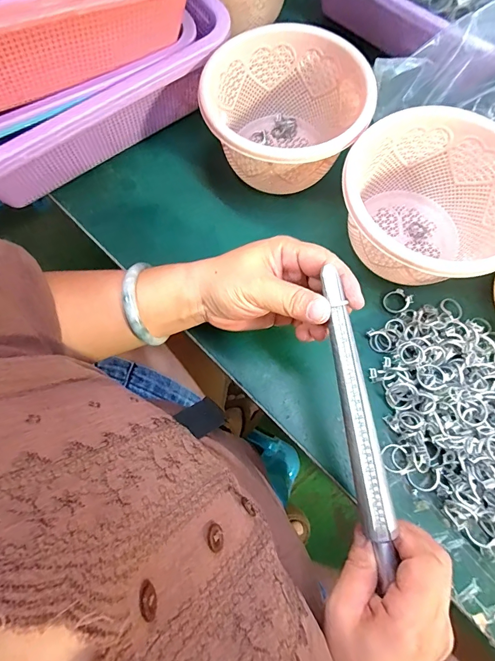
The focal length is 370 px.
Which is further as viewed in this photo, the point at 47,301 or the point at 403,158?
the point at 403,158

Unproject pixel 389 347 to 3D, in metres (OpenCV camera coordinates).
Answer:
(0.125, 0.014, 0.328)

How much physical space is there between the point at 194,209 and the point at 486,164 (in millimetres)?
269

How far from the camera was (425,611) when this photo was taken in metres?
0.214

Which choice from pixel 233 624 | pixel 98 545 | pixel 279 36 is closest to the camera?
pixel 98 545

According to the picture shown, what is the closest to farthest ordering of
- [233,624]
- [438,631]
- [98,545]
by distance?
1. [98,545]
2. [233,624]
3. [438,631]

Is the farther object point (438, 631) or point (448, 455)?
point (448, 455)

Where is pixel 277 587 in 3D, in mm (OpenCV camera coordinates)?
(15, 132, 191)

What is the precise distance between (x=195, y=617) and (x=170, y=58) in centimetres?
40.0

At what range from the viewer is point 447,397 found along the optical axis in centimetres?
30.2

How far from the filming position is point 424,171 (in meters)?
0.354

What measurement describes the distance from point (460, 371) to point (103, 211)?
371 millimetres

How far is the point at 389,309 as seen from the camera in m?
0.344

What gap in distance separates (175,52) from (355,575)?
439mm

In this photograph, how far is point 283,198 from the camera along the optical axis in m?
0.378

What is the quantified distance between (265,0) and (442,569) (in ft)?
1.786

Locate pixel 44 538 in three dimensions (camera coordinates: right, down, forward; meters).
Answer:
(-0.073, 0.074, 0.131)

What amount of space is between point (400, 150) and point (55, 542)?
1.237ft

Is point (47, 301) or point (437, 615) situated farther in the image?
point (47, 301)

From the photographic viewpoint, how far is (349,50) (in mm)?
323

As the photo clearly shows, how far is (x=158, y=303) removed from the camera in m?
0.276

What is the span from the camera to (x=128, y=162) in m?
0.396

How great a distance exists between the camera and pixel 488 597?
28.2 cm
